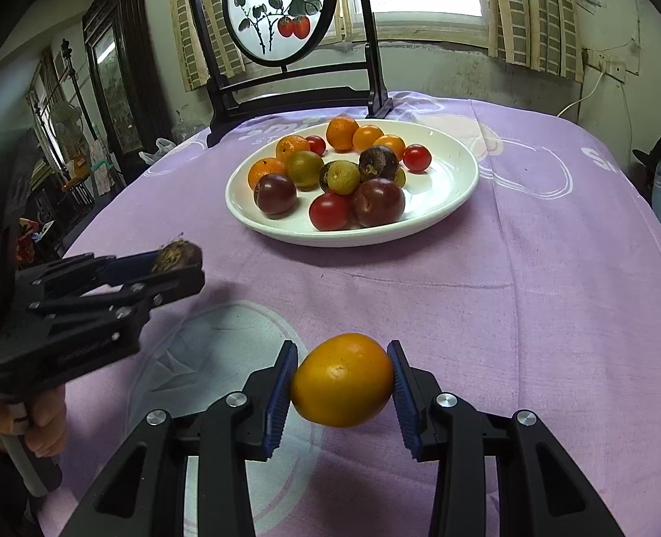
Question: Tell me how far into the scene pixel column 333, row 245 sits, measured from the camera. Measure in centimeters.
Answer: 19.3 cm

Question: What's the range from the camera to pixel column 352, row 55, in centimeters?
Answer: 82.8 cm

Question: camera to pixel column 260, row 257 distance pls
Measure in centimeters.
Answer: 23.0 cm

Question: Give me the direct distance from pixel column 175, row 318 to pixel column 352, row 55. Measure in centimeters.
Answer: 108.2 cm

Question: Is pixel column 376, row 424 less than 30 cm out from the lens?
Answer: yes

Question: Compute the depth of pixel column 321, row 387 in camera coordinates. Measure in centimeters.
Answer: 9.1 cm

